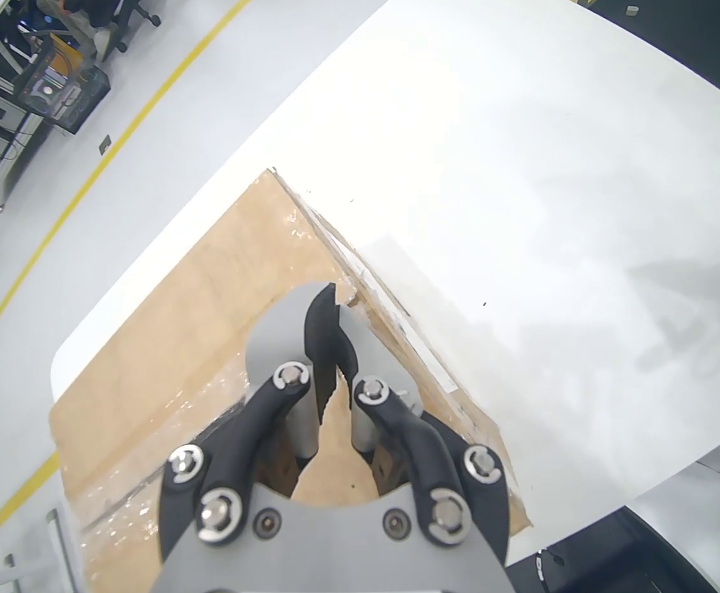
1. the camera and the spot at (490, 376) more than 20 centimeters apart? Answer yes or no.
Yes.
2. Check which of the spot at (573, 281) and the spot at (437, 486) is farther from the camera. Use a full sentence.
Of the spot at (573, 281) and the spot at (437, 486), the one farther from the camera is the spot at (573, 281).
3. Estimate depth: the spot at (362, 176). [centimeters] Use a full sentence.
Measured from the camera, the spot at (362, 176) is 37.9 centimeters away.
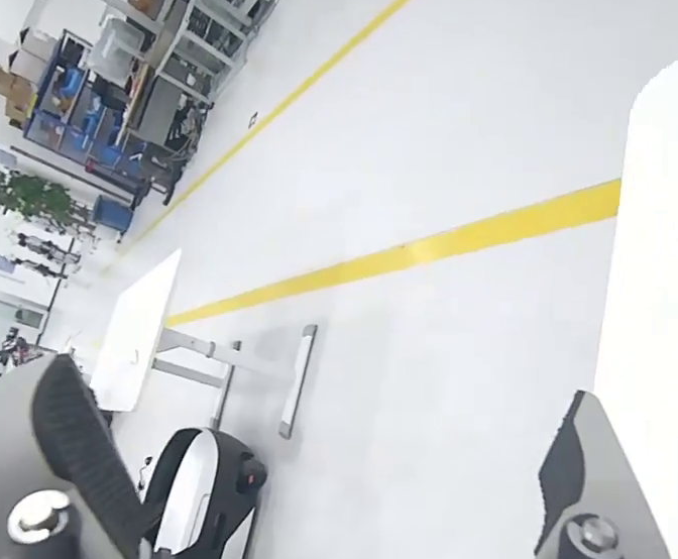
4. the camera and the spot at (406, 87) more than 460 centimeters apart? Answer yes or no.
No.
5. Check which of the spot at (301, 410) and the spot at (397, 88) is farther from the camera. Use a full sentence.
Of the spot at (301, 410) and the spot at (397, 88), the one farther from the camera is the spot at (397, 88).
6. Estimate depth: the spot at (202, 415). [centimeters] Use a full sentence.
Measured from the camera, the spot at (202, 415) is 252.9 centimeters away.
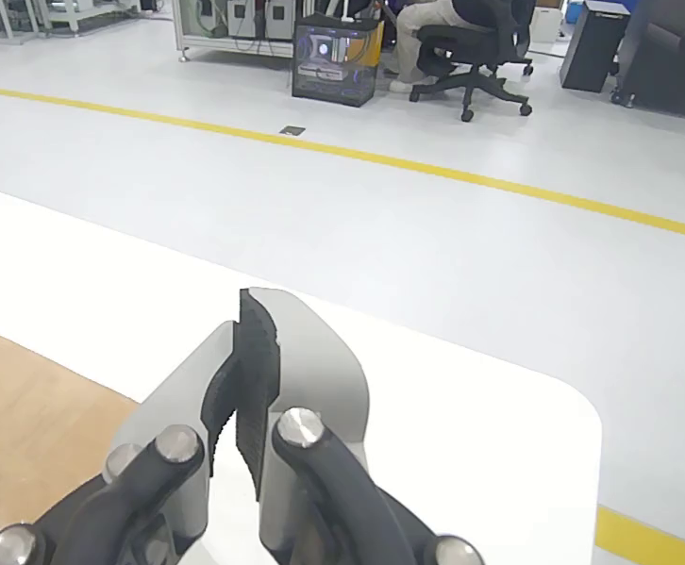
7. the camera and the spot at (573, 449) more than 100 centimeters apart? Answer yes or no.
No.
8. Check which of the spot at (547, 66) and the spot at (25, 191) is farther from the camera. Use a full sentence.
Of the spot at (547, 66) and the spot at (25, 191), the one farther from the camera is the spot at (547, 66).
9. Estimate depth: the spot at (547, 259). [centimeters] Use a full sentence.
Measured from the camera, the spot at (547, 259) is 175.5 centimeters away.
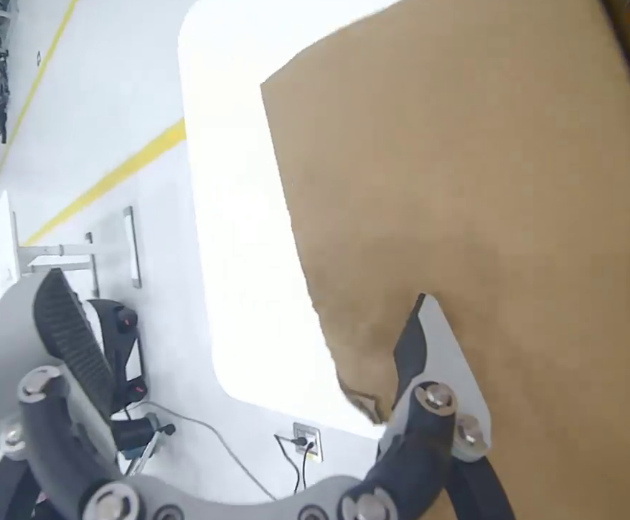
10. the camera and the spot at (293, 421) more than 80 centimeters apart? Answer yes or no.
Yes.
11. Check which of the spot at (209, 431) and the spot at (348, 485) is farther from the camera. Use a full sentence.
Of the spot at (209, 431) and the spot at (348, 485), the one farther from the camera is the spot at (209, 431).
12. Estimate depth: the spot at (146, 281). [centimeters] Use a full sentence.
Measured from the camera, the spot at (146, 281) is 182.3 centimeters away.
